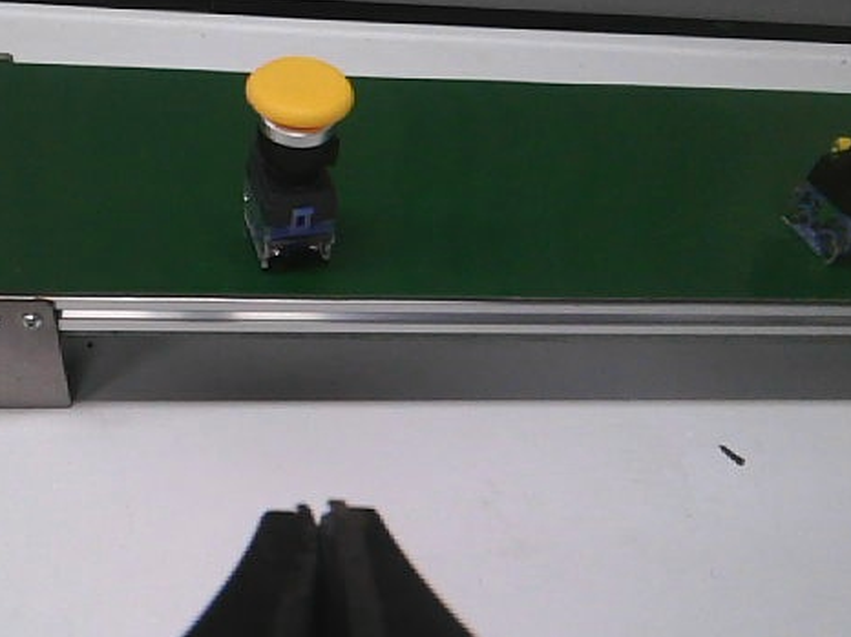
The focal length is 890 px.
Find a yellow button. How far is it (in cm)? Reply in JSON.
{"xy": [298, 92], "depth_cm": 32.3}
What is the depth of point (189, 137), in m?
0.409
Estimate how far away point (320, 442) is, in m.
0.396
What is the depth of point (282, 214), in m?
0.341
